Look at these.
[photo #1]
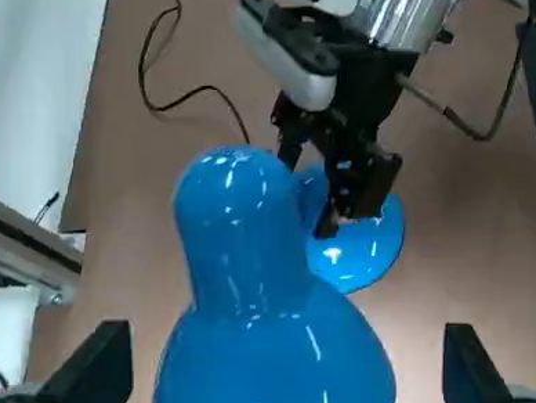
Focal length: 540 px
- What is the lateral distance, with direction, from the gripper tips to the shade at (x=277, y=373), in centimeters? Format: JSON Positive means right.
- {"right_cm": -0.9}
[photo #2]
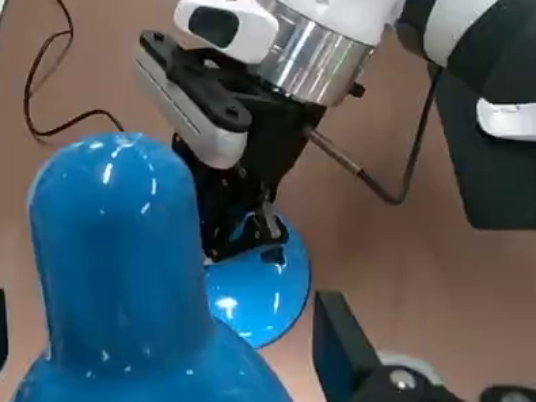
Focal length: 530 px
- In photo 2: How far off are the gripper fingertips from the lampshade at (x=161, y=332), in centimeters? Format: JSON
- {"estimate_cm": 2.8}
